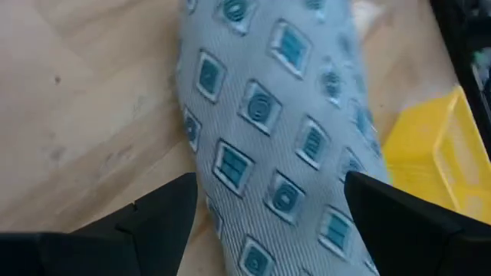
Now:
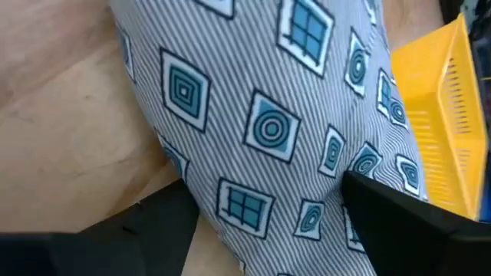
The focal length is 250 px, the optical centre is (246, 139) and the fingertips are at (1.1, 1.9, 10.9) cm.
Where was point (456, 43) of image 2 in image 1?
[456, 110]
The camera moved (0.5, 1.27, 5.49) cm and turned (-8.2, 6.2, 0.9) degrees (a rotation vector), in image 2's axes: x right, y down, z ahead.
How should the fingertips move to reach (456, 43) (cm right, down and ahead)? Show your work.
Same point in image 1: (456, 110)
Lens distortion: small
With the camera's turn undone = (456, 110) rotated by (8.2, -6.2, -0.9) degrees = (418, 74)
Disparity in x = 418 - 456 = -38 px
Pixels from centre = 418 - 246 = 172 px
Depth = (focal length * move right - pixels from centre * move ahead) / disparity = (250 * 0.5 - 172 * 5.49) / (-38) = (125 - 944.28) / (-38) = -819.28 / (-38) = 21.6 cm
Right of the camera: about 18.4 cm
Down from the camera: about -8.4 cm
From the fingertips = (right, down, depth) - fingertips = (18.4, -8.4, 21.6) - (1.1, 1.9, 10.9) = (17.3, -10.3, 10.7) cm
If I closed now, would that point be between the fingertips? no
